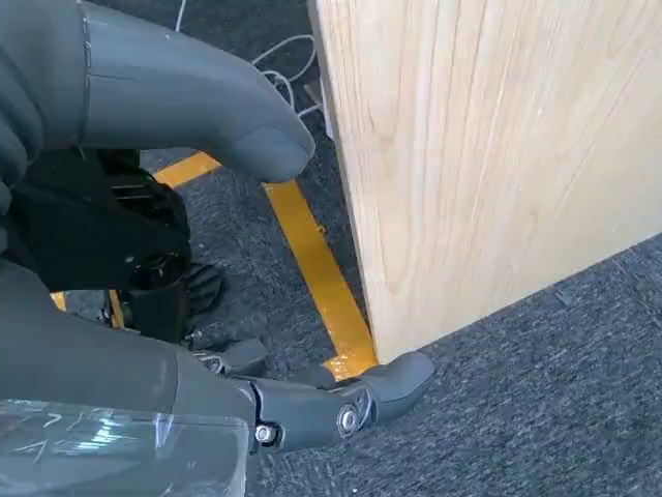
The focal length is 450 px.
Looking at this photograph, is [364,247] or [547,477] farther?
[547,477]

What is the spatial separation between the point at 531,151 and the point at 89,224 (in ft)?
1.110

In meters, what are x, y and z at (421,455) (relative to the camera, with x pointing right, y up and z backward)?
(0.130, -0.299, -0.648)

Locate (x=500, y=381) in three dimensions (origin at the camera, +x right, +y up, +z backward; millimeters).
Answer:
(256, -202, -684)

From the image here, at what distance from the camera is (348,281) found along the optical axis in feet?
2.660

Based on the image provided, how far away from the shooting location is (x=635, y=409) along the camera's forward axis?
0.649 metres

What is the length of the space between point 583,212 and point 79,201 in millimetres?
525

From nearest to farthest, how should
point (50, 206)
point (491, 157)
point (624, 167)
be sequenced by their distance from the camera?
1. point (50, 206)
2. point (491, 157)
3. point (624, 167)

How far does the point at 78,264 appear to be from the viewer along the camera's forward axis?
32.0cm

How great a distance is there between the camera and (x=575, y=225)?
55.8cm

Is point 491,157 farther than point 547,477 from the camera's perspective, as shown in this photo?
No

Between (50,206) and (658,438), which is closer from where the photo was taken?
(50,206)

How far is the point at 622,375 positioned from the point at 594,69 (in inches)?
21.23

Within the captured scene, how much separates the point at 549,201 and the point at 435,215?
154 millimetres

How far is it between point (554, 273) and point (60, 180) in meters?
0.679

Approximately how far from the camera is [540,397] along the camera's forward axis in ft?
2.192

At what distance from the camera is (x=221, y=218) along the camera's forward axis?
2.939 feet

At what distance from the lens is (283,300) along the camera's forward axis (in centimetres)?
80.2

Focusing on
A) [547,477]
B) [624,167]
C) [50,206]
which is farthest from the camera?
[547,477]

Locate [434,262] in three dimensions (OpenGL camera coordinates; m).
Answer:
(0.107, -0.015, -0.467)

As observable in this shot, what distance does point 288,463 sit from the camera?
66.2cm

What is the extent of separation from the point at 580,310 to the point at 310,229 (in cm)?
48.1

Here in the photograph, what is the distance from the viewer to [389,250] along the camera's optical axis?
1.315 ft
